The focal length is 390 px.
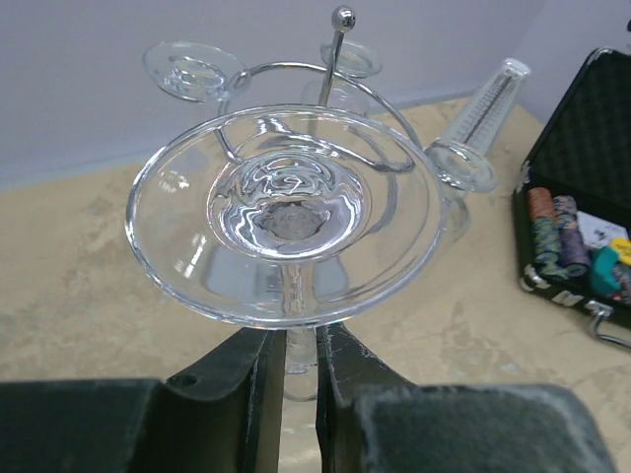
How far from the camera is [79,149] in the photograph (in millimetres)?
496

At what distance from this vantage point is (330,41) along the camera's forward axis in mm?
584

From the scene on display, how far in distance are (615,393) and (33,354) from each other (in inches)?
25.57

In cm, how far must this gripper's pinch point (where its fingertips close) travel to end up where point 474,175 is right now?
19.8

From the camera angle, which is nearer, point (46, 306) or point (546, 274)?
point (46, 306)

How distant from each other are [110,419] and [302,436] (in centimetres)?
37.3

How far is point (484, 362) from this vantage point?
17.97 inches

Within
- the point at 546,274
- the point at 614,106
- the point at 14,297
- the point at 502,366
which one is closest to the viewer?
the point at 14,297

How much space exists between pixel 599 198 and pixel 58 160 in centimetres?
84.0

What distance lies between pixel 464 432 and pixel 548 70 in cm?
101.9

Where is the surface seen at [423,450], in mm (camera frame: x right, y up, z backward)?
(8, -16, -29)

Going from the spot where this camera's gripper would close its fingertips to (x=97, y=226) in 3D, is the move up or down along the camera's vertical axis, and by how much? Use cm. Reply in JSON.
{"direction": "up", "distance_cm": 4.0}

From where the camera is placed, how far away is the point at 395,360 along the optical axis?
0.432m

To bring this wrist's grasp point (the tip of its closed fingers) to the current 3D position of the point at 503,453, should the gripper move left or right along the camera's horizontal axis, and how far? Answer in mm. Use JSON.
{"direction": "right", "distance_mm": 22}

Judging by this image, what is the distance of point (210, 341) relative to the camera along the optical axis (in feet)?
1.296

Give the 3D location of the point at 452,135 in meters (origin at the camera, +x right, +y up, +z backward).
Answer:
(0.194, 0.155, -0.571)

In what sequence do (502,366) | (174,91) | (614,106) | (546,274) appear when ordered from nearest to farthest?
1. (174,91)
2. (502,366)
3. (546,274)
4. (614,106)

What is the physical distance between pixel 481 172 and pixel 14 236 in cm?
47.3

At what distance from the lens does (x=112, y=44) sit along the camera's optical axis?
42.6 cm

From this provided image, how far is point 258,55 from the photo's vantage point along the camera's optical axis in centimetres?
53.7

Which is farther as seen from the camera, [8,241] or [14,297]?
[8,241]

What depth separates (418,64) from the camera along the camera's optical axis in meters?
0.740

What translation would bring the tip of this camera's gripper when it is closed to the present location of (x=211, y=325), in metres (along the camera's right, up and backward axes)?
(-0.108, -0.066, -0.257)

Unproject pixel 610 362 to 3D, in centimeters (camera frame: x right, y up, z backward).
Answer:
(38.1, -16.2, -50.1)

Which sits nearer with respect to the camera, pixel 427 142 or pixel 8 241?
pixel 8 241

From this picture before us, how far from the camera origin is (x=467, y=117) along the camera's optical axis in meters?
0.547

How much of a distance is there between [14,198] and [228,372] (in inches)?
19.67
